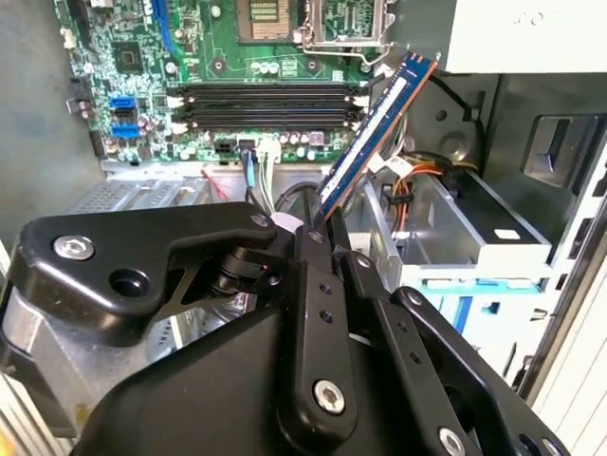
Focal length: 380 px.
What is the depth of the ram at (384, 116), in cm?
12.9
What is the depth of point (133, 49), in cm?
29.5
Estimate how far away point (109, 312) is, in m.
0.061
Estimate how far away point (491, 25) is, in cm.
16.2
